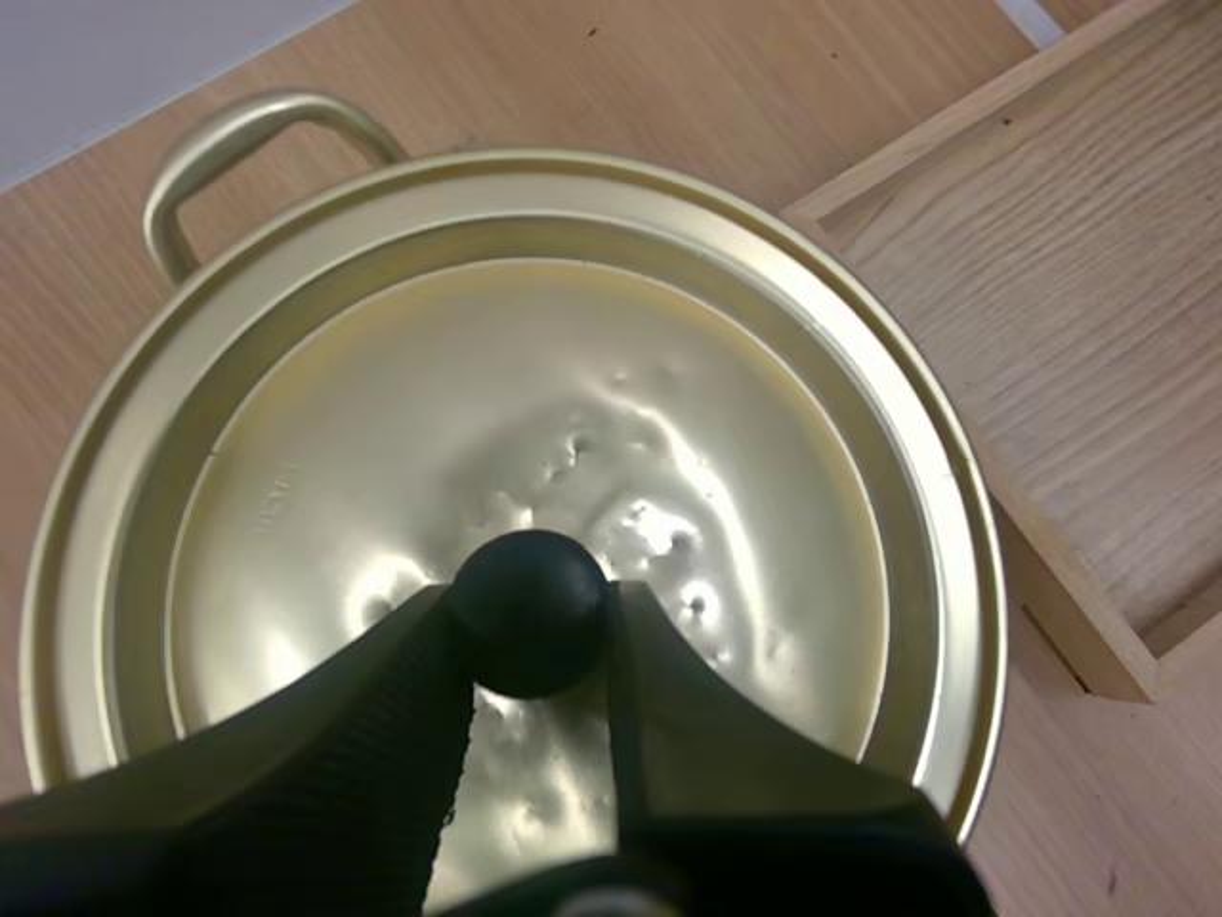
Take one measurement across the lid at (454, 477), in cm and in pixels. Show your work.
Real span ~ 16.7 cm
Edge pixels: (71, 456), (987, 507)
Span in the image = sqrt((987 - 71)**2 + (507 - 456)**2) = 917 px
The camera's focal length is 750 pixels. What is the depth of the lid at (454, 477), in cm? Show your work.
Depth = focal length * real span / span in the image = 750 * 16.7 / 917 = 13.7 cm
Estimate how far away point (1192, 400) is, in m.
0.218
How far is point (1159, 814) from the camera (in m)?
0.203
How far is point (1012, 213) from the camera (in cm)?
22.9
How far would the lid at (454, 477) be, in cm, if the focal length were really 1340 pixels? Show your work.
Depth = focal length * real span / span in the image = 1340 * 16.7 / 917 = 24.4 cm
